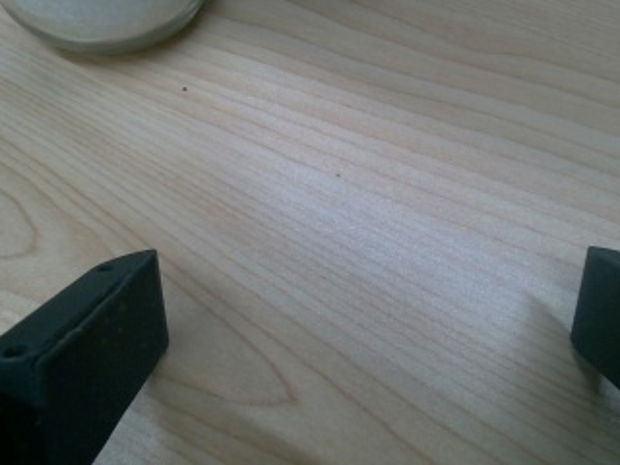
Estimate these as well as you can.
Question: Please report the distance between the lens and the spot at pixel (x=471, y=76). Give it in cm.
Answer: The spot at pixel (x=471, y=76) sits about 10.0 cm away.

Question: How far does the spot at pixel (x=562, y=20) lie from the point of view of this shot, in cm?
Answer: It's roughly 10.8 cm from the lens.

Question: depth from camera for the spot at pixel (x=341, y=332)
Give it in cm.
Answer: The depth is 7.3 cm.

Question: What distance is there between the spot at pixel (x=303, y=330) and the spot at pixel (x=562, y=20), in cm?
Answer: approx 10.5 cm

